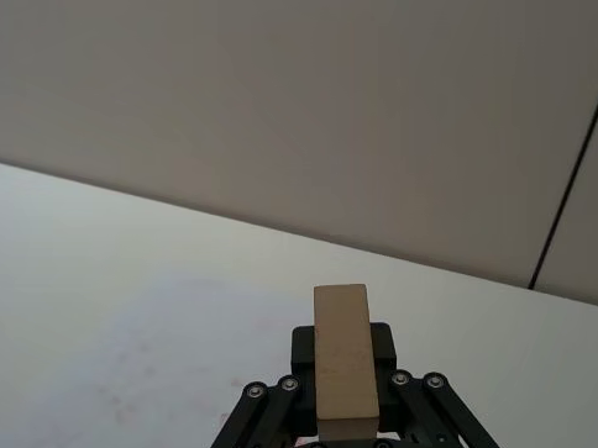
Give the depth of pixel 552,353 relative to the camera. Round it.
41 centimetres

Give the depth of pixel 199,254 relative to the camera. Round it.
49 centimetres

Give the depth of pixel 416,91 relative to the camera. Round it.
43 centimetres

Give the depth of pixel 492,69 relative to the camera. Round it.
40 centimetres

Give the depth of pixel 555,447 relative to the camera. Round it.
36 centimetres

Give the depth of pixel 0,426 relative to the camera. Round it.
35 centimetres

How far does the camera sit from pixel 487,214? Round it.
45 centimetres

